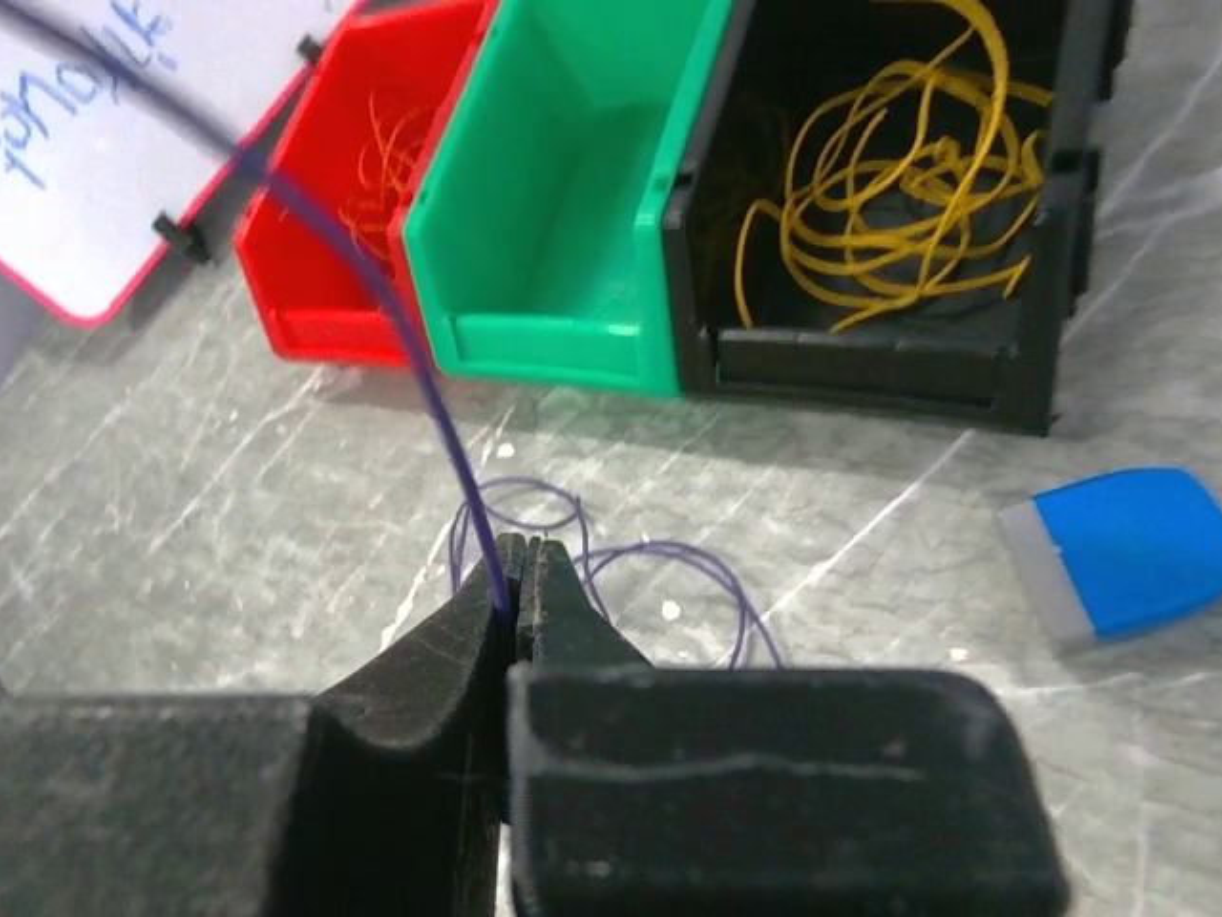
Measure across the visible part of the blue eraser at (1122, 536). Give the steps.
True size ≈ 4.3 cm
Edges: (1103, 477), (1153, 627)
Size in pixels = sqrt((1153 - 1103)^2 + (627 - 477)^2) = 158 px
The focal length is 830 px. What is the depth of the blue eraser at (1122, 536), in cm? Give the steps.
Distance = focal length * true size / size in pixels = 830 * 4.3 / 158 = 22.6 cm
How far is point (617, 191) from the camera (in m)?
0.40
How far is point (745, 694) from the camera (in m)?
0.03
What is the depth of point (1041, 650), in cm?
24.5
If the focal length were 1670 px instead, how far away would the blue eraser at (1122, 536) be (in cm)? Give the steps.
Distance = focal length * true size / size in pixels = 1670 * 4.3 / 158 = 45.4 cm
